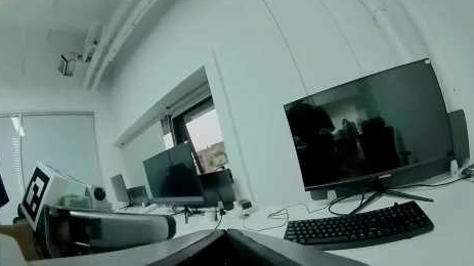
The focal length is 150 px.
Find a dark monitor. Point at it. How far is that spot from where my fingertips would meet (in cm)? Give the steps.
Where the fingertips would meet: pixel (216, 228), depth ≈ 10.7 cm
Dark monitor: pixel (173, 178), depth ≈ 98.0 cm
Ahead = object depth - fingertip depth = 98.0 - 10.7 = 87.3 cm
Right of the fingertips ≈ -33.3 cm
Down from the fingertips ≈ 10.0 cm
Distance = √(ahead² + right² + down²) = √(87.3² + (-33.3)² + 10.0²) = 94.0 cm
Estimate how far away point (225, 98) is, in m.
1.003
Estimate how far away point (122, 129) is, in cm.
201.9
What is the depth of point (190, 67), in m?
1.159
